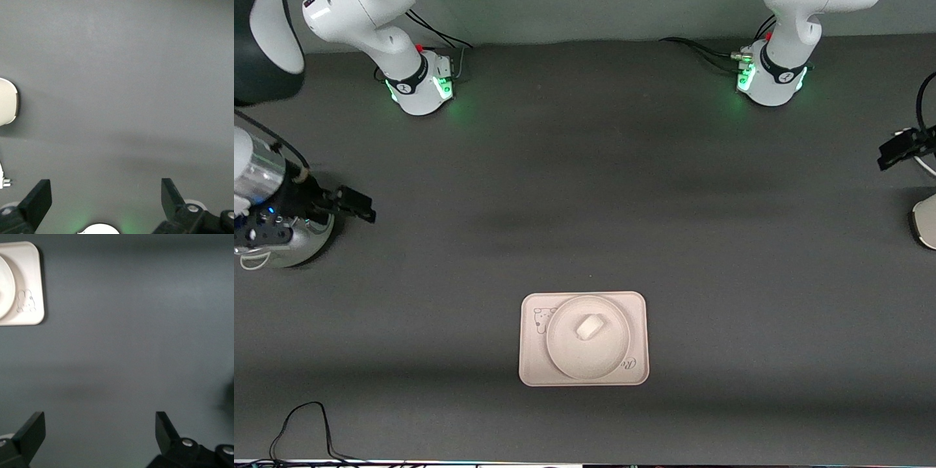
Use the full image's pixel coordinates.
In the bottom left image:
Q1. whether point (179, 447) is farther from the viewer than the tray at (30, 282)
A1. No.

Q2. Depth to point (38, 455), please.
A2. The distance between the lens and point (38, 455) is 63.5 cm.

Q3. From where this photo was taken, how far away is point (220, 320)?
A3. The range from the camera to point (220, 320) is 51.1 cm.

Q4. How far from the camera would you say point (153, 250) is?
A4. Point (153, 250) lies at roughly 48.9 cm from the camera.

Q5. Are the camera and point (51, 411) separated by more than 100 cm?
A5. No.

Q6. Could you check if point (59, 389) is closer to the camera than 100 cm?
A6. Yes.

